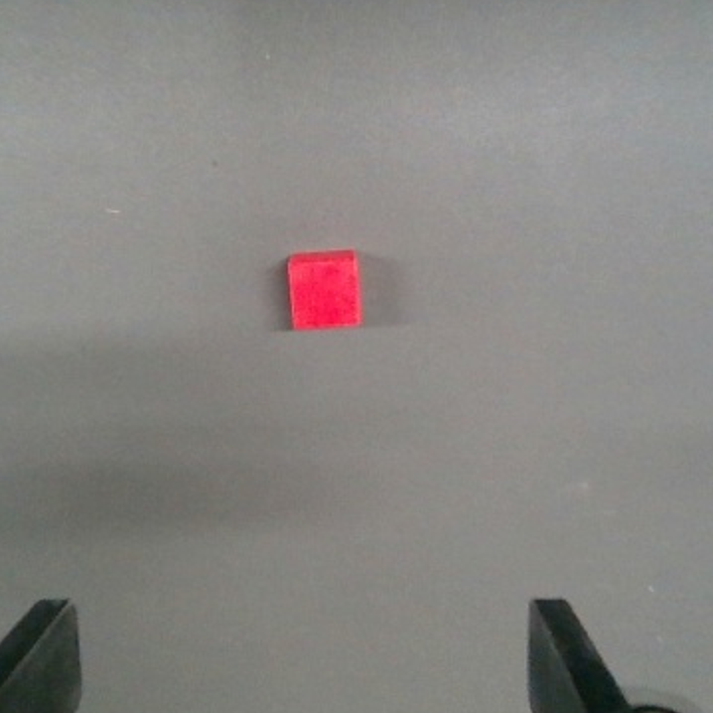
What would you say the width of the red cube is (meters)?
Close to 0.035 m.
